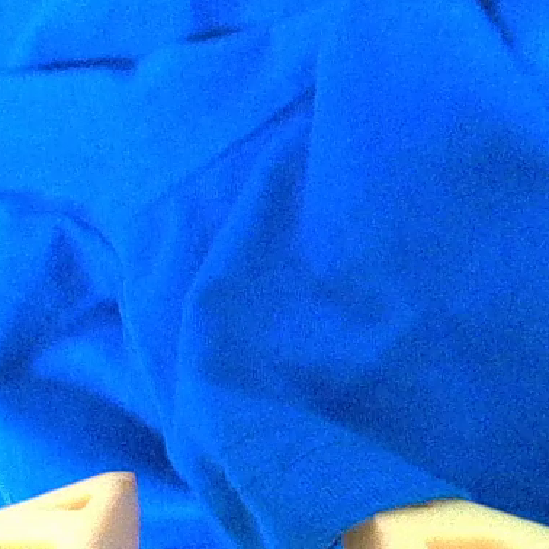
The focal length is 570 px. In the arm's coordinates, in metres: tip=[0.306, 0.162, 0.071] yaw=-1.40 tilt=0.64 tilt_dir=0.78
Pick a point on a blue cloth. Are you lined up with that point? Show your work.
Blue cloth: pixel (302, 228)
Where the gripper would land if lowered straight down: (289, 463)
Error right in the image ~ 0.003 m
Error up in the image ~ 0.049 m
Image right, in the arm's axes = (cos(yaw), sin(yaw)) = (cos(-1.40), sin(-1.40)) = (0.170, -0.985)
Image up, in the arm's axes = (-sin(yaw), cos(yaw)) = (0.985, 0.170)
Move = error right * image right + error up * image up = 0.003 * (0.170, -0.985) + 0.049 * (0.985, 0.170) = (0.049, 0.005) m
Goal = tip + move = (0.306, 0.162) + (0.049, 0.005) = (0.355, 0.167) m
Length of the move = sqrt(0.049**2 + 0.005**2) = 0.049 m
Lined up (within 0.02 m)? 0.049 >= 0.02, so no
